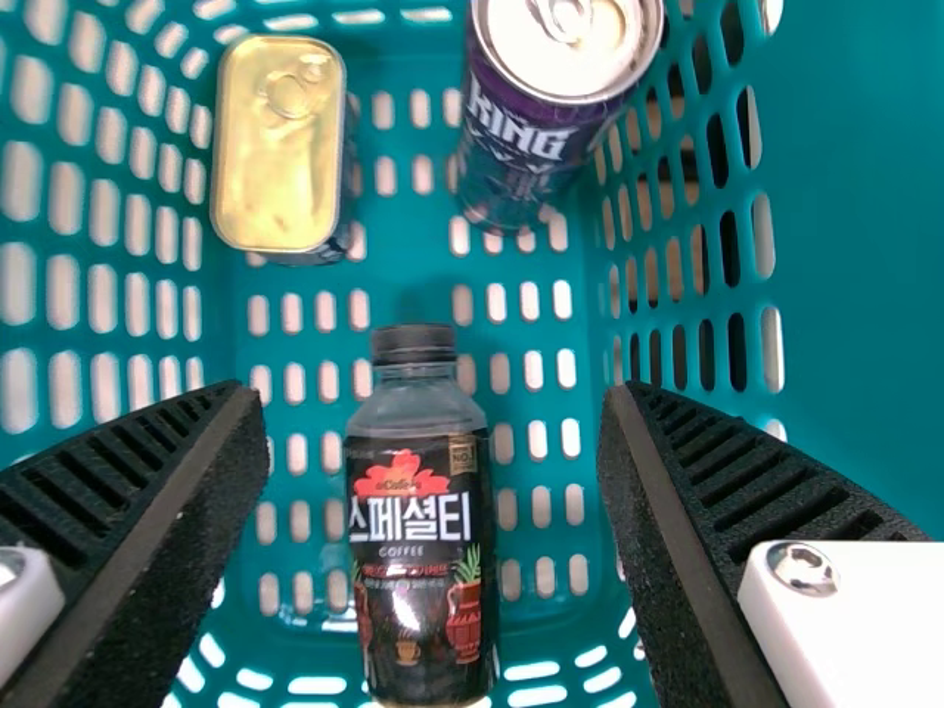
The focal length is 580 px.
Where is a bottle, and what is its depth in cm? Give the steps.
Location: (421, 508)
Edges: (348, 519), (493, 512)
Size in the image = √((493 - 348)² + (519 - 512)²) = 145 px
True size ≈ 6.2 cm
Depth = focal length × true size / size in the image = 580 × 6.2 / 145 = 24.8 cm
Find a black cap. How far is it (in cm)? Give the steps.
Location: (404, 342)
Edges: (371, 346), (454, 342)
Size in the image = √((454 - 371)² + (346 - 342)²) = 83 px
True size ≈ 3.7 cm
Depth = focal length × true size / size in the image = 580 × 3.7 / 83 = 25.9 cm
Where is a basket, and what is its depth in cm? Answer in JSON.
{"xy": [739, 258], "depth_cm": 18.1}
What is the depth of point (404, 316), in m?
0.31
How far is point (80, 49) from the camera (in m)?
0.22
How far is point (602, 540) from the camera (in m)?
0.31
